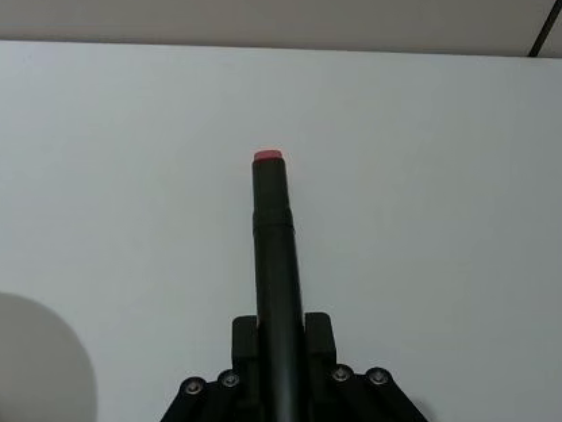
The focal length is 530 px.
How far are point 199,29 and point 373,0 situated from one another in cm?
8.6

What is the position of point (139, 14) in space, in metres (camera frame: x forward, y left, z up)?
(0.253, 0.069, 0.096)

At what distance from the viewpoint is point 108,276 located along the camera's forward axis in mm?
201

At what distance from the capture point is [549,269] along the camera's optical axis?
0.693 feet

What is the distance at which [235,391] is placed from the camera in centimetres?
14.0

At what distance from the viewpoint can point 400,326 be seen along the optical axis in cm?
19.7

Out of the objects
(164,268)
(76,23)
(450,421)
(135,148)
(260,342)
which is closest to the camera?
(260,342)

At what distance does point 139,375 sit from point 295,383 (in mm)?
62

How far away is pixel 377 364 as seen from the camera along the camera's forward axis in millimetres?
189

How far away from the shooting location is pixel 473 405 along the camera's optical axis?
7.26 inches

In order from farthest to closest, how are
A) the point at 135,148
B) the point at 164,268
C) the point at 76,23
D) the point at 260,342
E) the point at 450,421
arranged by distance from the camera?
the point at 76,23 → the point at 135,148 → the point at 164,268 → the point at 450,421 → the point at 260,342

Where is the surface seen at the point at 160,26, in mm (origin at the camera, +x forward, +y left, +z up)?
(259, 60, 92)

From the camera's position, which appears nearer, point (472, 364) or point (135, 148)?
point (472, 364)

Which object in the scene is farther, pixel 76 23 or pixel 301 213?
pixel 76 23

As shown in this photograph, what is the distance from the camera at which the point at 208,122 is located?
24.1cm

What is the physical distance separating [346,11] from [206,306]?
0.154 m

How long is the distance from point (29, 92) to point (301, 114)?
13.0 centimetres

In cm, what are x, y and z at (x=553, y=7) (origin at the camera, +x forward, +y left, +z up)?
(24.8, -12.9, 9.7)

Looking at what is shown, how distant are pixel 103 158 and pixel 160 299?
7.2 centimetres

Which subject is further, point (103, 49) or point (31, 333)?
point (103, 49)

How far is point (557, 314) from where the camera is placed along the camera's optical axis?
0.663 feet

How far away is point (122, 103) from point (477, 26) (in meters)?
0.176

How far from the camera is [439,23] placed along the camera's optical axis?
0.257m
